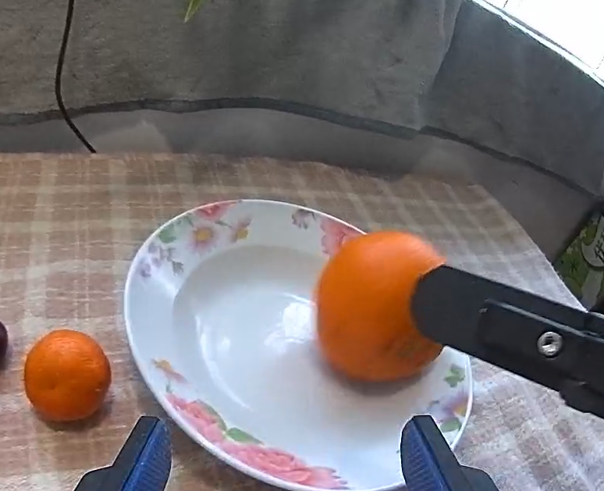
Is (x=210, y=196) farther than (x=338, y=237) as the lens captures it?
Yes

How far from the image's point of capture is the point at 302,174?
0.403m

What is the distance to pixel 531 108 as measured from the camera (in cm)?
50.0

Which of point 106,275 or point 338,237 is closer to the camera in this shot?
point 106,275

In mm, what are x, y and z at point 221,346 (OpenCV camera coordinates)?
(-39, 49, 228)

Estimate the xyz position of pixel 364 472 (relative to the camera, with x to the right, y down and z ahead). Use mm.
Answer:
(26, 91, 177)

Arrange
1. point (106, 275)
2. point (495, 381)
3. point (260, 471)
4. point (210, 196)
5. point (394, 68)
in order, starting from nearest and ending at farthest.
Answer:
point (260, 471) < point (106, 275) < point (495, 381) < point (210, 196) < point (394, 68)

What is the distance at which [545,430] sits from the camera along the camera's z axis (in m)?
0.262

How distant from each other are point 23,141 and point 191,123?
0.444ft

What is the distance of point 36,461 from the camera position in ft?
0.507

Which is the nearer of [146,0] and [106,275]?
[106,275]

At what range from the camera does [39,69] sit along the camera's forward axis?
0.286m

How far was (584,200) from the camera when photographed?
72.5 centimetres

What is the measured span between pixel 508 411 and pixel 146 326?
0.218m

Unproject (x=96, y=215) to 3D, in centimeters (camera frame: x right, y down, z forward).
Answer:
(-12.5, -2.0, 27.6)

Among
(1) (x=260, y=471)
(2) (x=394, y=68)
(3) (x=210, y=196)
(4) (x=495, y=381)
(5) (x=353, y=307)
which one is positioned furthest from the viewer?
(2) (x=394, y=68)

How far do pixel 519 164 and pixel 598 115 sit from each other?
0.153 m

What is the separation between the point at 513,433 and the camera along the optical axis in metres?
0.252

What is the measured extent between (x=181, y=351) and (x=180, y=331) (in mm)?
12

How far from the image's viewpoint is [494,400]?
268 millimetres

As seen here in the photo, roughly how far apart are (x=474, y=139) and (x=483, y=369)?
0.307 m

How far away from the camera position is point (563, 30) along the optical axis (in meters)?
1.450

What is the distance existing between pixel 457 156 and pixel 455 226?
12.8 cm
